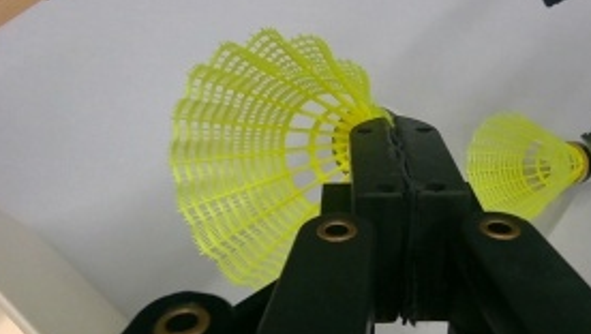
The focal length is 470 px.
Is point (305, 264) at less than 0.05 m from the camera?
No
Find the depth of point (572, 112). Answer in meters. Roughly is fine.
Around 0.31 m
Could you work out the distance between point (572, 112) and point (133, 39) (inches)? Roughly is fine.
Around 12 in
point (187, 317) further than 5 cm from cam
Yes
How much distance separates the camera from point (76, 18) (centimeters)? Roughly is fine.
Around 34 cm
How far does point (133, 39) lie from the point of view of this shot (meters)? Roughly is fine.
Around 0.33 m
